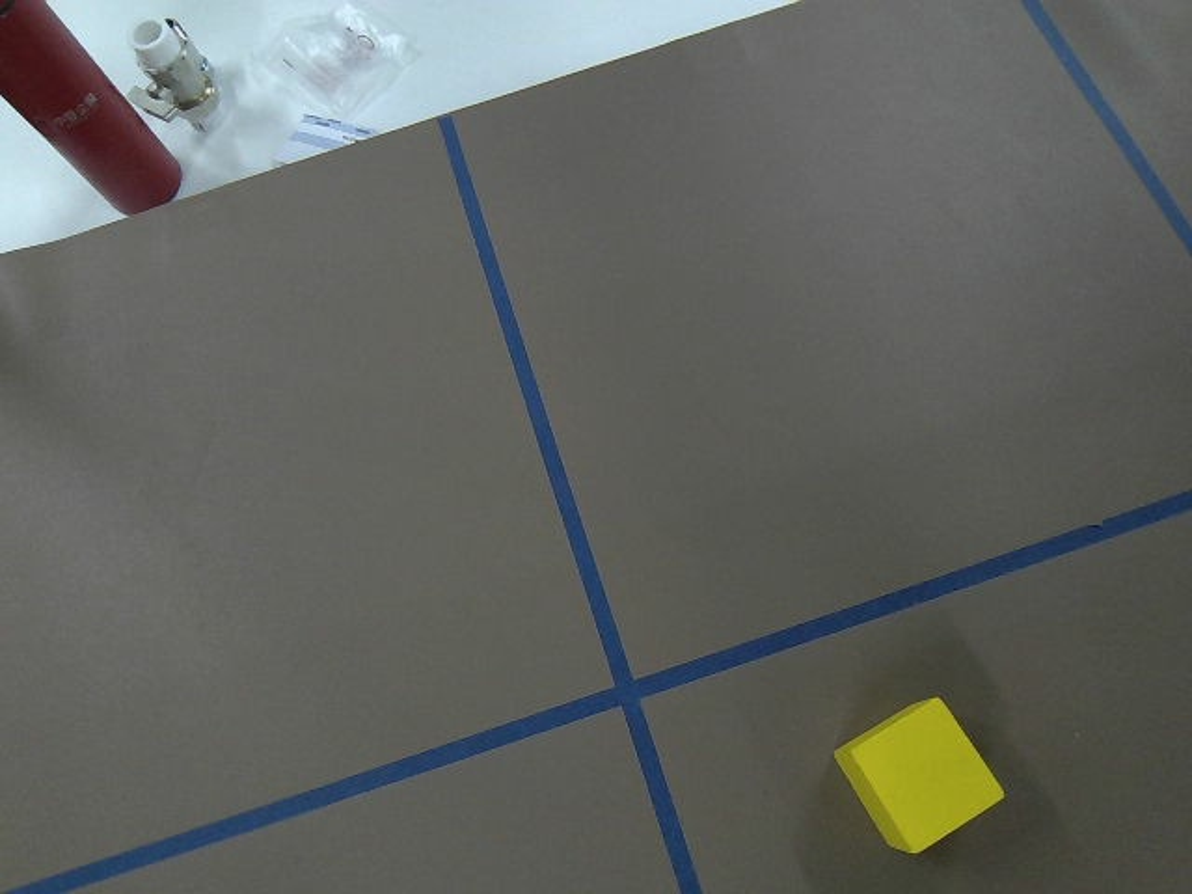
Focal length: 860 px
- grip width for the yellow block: 6.3 centimetres
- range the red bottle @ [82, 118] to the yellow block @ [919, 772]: 67.7 centimetres
